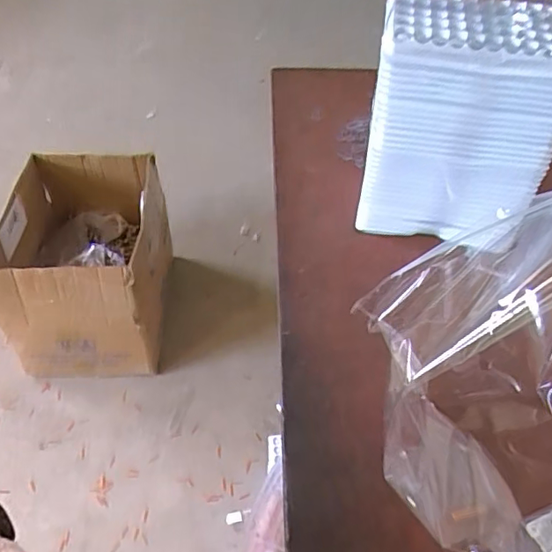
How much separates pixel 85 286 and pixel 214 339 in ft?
1.298

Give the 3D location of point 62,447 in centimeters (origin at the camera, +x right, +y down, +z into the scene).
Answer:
(-42.4, 34.1, 112.3)

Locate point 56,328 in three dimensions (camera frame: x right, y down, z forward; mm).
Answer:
(-411, 100, 1070)

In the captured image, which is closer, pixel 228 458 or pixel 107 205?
pixel 228 458

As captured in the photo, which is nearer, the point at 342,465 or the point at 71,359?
the point at 342,465

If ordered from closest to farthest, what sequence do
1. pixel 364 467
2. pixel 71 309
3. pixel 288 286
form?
1. pixel 364 467
2. pixel 288 286
3. pixel 71 309

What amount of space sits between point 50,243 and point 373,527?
1165 millimetres

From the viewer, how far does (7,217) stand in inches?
44.78

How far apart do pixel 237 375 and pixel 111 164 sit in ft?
1.767

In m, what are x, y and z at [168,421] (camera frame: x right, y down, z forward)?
(-0.218, 0.296, 1.146)

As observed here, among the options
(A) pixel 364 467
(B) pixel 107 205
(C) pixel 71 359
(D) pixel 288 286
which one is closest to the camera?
(A) pixel 364 467

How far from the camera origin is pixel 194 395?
118.1 cm

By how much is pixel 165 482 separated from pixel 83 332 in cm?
32.4

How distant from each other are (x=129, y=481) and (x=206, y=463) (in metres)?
0.147

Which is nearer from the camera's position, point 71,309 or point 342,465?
point 342,465

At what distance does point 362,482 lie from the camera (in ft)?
1.098

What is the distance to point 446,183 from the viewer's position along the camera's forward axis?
17.10 inches

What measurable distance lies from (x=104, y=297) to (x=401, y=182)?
71.8 centimetres

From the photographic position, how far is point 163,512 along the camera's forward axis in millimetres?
1037

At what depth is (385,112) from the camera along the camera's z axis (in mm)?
398

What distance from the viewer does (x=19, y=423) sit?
3.847ft

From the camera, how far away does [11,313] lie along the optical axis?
3.462 ft

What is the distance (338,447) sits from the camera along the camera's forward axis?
350mm
